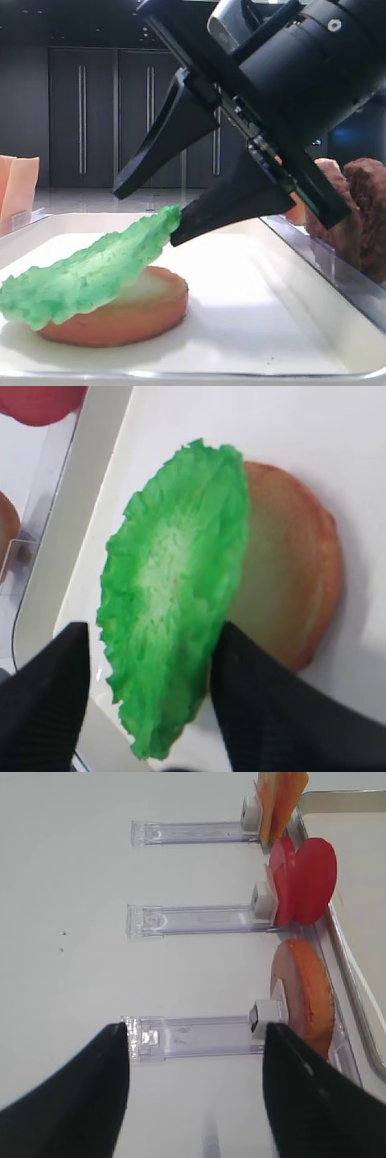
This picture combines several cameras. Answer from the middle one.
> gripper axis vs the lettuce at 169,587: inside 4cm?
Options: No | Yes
Yes
